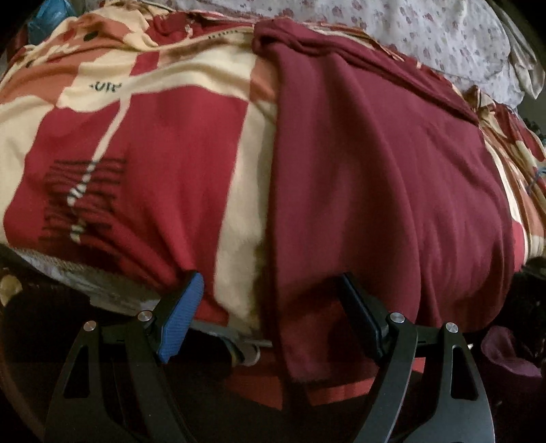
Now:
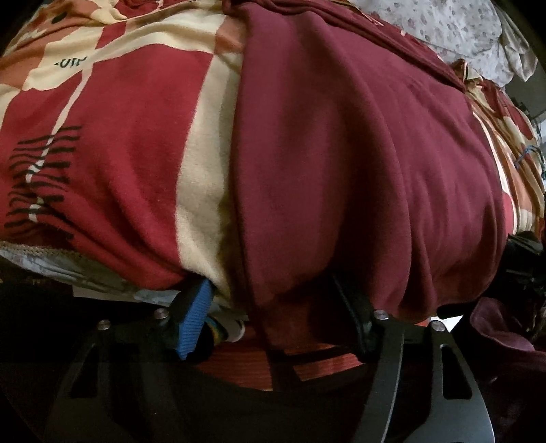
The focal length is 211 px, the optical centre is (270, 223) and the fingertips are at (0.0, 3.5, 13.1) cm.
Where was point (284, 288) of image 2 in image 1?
[304, 310]
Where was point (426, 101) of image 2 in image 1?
[441, 144]
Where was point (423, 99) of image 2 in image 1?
[438, 143]
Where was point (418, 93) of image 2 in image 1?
[433, 137]
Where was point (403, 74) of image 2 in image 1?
[420, 118]
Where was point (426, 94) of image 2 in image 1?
[441, 137]
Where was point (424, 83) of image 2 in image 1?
[440, 124]
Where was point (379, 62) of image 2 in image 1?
[398, 107]
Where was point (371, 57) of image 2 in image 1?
[390, 102]
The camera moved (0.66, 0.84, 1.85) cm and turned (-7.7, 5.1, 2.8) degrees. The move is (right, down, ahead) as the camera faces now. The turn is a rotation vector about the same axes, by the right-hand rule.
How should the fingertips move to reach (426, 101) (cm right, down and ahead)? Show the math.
In image 1: (441, 144)
Lens distortion: too large to triangulate
Depth ≈ 13.8 cm
Right of the camera ≈ 15.3 cm
Down from the camera ≈ -12.1 cm
From the fingertips = (right, down, depth) - fingertips = (15.3, -12.1, 13.8) - (0.0, 3.5, 13.1) = (15.3, -15.6, 0.7) cm
Between the fingers? no
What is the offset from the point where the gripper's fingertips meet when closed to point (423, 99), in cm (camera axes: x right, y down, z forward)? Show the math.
In image 1: (438, 143)
Lens distortion: too large to triangulate
Depth ≈ 13.8 cm
Right of the camera ≈ 15.0 cm
Down from the camera ≈ -12.2 cm
From the fingertips = (right, down, depth) - fingertips = (15.0, -12.2, 13.8) - (0.0, 3.5, 13.1) = (15.0, -15.7, 0.7) cm
Between the fingers? no
